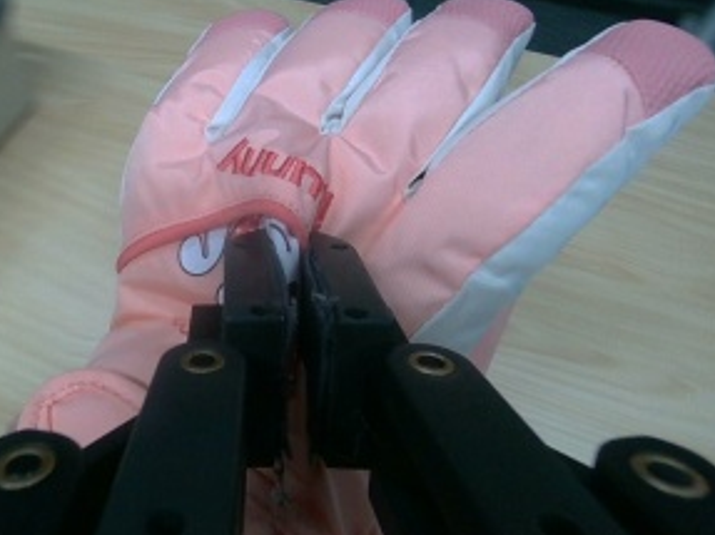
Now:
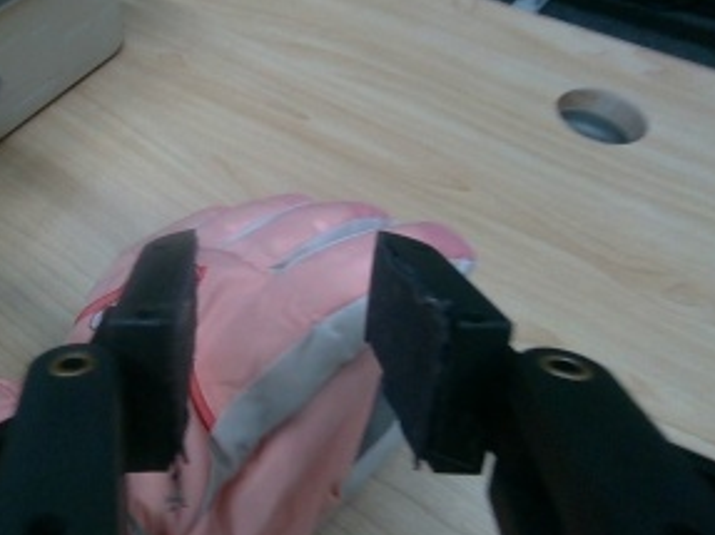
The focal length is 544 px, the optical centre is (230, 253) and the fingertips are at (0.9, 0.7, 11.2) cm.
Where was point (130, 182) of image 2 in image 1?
[68, 232]
